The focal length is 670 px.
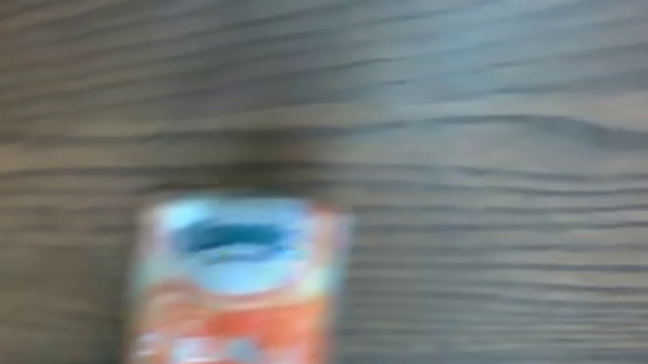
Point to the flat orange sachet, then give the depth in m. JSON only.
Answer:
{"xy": [230, 329], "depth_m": 0.147}

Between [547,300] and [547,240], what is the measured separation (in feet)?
0.056

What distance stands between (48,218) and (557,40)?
15.4cm

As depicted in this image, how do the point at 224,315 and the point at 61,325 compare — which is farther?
the point at 61,325

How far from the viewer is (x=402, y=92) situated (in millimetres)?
196

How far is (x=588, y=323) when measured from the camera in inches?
7.85

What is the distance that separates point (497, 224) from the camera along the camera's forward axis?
198 millimetres

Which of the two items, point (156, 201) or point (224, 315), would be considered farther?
point (156, 201)

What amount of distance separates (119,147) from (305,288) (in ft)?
0.269

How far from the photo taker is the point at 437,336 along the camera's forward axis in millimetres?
199

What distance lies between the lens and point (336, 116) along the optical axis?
0.196 m

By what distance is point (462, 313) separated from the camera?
7.83 inches

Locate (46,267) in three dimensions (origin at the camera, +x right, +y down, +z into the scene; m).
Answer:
(-0.086, 0.026, 0.197)

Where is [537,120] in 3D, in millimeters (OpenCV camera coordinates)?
(57, -16, 196)

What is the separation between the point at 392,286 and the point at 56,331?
10.4cm

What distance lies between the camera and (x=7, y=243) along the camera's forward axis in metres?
0.197

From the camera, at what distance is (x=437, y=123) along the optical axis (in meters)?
0.196
